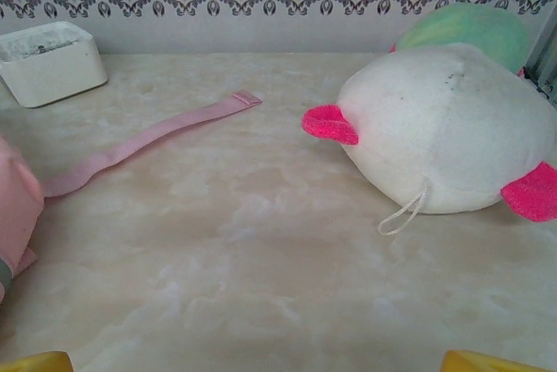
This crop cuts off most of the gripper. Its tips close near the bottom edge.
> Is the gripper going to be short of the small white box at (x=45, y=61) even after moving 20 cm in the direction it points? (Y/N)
Y.
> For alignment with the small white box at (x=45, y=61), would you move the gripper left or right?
left
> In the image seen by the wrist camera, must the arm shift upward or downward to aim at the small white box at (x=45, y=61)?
up
